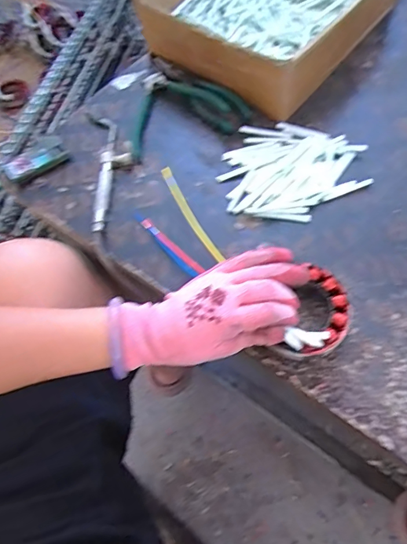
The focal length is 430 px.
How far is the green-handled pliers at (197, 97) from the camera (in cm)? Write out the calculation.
Opposite edges: (137, 113), (253, 113)
Real size parallel to the image plane ≈ 14.4 cm
Size in the image = 253 − 137 = 116 px
Distance = focal length × real size ÷ size in the image = 430 × 14.4 ÷ 116 = 53.4 cm
